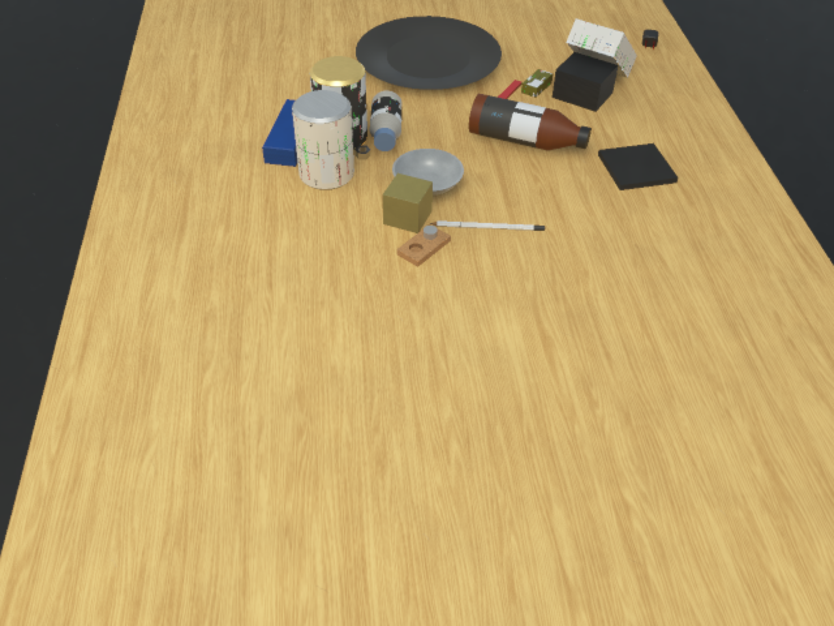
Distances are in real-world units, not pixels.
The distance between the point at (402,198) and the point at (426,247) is 6.7 cm.
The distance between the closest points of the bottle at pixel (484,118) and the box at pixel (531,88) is 8.9 cm.
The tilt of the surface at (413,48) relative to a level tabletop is 0°.
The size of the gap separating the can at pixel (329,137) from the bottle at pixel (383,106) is 4.0 cm.
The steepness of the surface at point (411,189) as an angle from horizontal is 0°.
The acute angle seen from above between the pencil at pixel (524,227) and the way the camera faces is 88°.
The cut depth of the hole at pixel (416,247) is 0.6 cm.
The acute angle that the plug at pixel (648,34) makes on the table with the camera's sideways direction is 77°.
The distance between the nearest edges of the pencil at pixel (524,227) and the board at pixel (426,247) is 0.7 cm.
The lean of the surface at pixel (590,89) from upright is 1°.
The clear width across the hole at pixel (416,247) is 1.7 cm.
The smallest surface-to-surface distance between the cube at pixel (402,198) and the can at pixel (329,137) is 7.6 cm.
